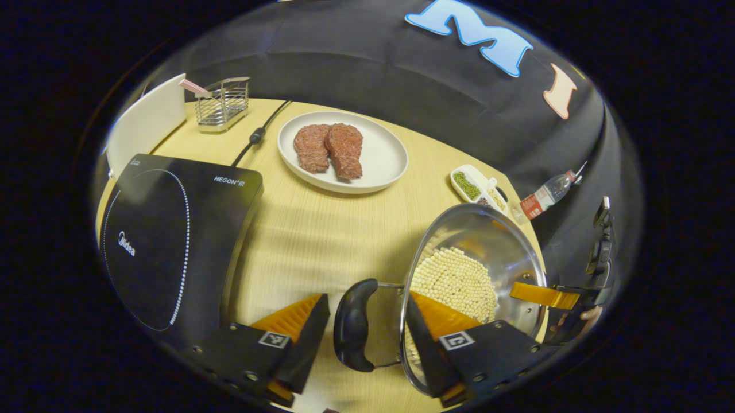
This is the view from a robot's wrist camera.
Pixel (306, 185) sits 24.1 cm from the camera.
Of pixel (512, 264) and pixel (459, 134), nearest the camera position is pixel (512, 264).
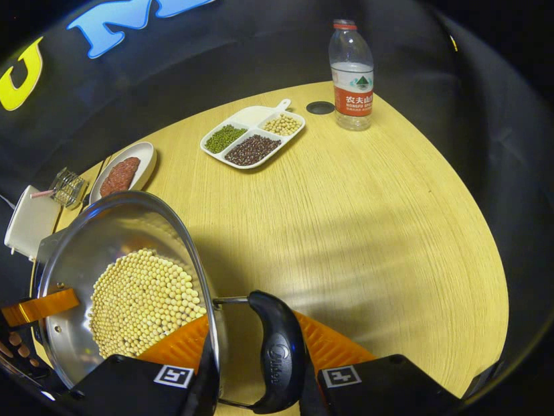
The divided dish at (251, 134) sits 34.7 cm from the camera.
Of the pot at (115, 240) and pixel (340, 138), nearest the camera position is the pot at (115, 240).
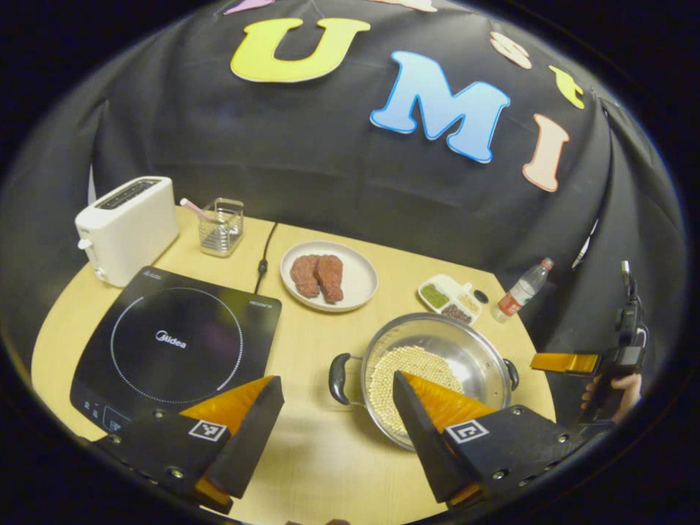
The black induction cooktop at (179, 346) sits 22.3 cm from the camera.
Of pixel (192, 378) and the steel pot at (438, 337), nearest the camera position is pixel (192, 378).
